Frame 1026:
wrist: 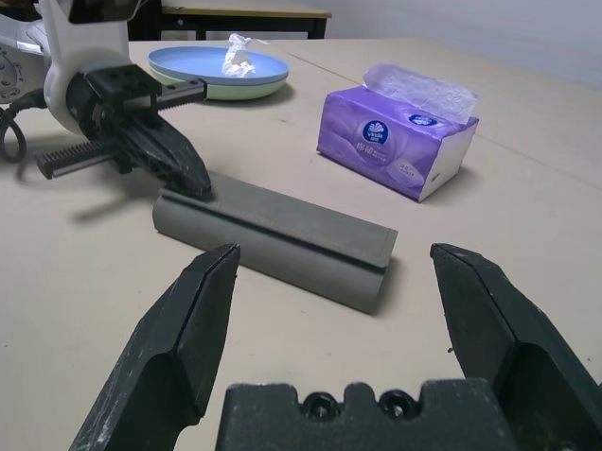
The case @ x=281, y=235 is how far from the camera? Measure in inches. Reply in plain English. Estimated at 9.1 inches.
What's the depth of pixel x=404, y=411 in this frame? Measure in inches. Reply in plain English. It's 2.4 inches away.
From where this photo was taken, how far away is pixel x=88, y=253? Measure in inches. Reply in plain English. Close to 8.9 inches.
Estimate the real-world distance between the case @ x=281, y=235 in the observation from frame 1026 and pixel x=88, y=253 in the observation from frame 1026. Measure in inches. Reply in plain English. Roughly 4.7 inches.
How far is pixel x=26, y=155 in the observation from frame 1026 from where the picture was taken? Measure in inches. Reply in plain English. Its depth is about 12.0 inches.
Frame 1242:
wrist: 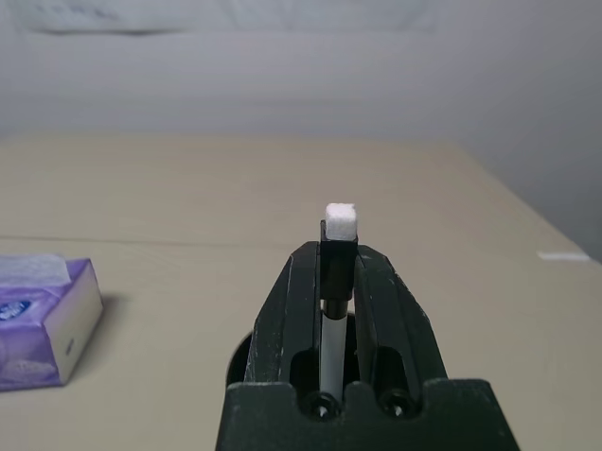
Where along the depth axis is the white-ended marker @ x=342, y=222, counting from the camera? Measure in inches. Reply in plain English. The white-ended marker @ x=342, y=222 sits about 4.6 inches away.
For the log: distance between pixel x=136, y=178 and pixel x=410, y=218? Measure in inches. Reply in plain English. 20.4 inches
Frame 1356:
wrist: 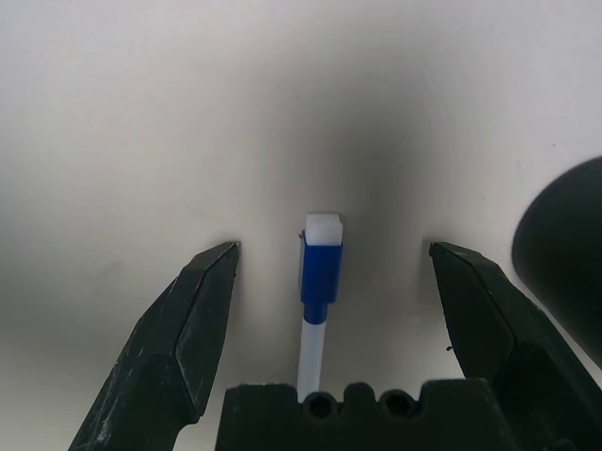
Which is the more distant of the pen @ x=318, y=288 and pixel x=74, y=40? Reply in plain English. the pen @ x=318, y=288
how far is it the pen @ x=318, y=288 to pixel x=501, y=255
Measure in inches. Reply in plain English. Estimated: 2.8 inches.
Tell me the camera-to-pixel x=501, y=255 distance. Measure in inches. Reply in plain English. That's 5.5 inches.
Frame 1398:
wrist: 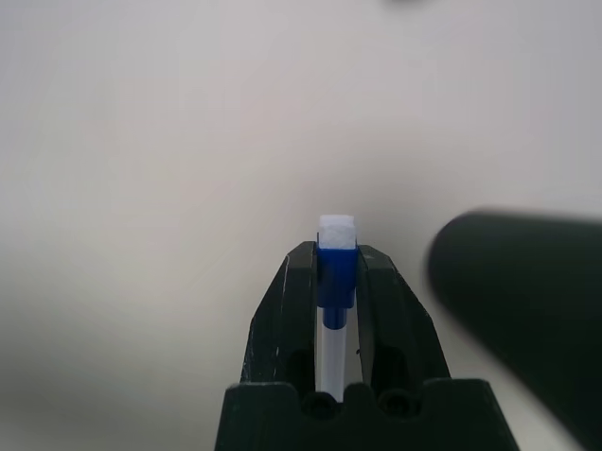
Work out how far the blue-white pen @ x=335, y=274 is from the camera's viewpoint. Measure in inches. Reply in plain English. It's 4.8 inches away.
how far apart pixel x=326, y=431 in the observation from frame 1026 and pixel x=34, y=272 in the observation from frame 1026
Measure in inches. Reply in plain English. I get 8.5 inches.
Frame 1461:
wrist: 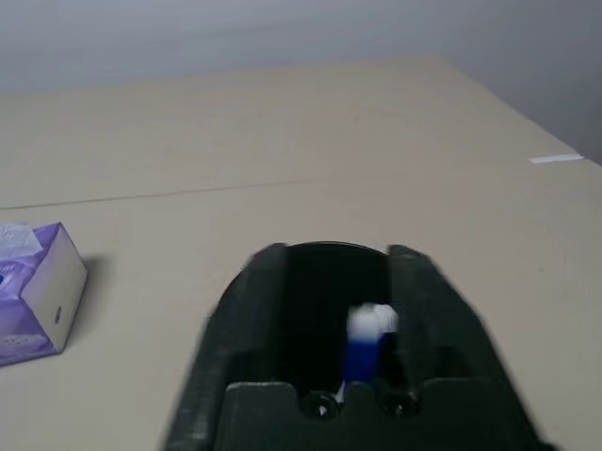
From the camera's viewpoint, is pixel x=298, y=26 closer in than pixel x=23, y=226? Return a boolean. false
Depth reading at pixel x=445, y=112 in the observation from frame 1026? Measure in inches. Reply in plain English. Pixel x=445, y=112 in the observation from frame 1026 sits about 13.0 inches away.
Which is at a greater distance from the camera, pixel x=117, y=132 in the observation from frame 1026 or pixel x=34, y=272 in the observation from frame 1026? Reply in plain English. Pixel x=117, y=132 in the observation from frame 1026 is the farther one.
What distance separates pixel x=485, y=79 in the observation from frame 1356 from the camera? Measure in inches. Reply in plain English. Roughly 4.3 inches from the viewpoint.
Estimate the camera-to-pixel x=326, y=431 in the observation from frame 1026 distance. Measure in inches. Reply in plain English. It's roughly 2.2 inches from the lens.
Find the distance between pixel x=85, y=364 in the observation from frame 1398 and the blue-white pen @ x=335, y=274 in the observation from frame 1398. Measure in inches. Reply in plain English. roughly 5.5 inches
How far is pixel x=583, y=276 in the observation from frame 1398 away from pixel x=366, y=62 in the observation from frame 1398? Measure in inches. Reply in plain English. Roughly 6.4 inches.
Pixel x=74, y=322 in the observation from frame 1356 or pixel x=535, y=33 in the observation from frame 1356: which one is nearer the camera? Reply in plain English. Closer: pixel x=535, y=33 in the observation from frame 1356
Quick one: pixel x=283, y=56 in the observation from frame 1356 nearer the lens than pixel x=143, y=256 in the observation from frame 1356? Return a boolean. true
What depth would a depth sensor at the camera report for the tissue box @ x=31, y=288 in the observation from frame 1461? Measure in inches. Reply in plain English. Maybe 10.2 inches.
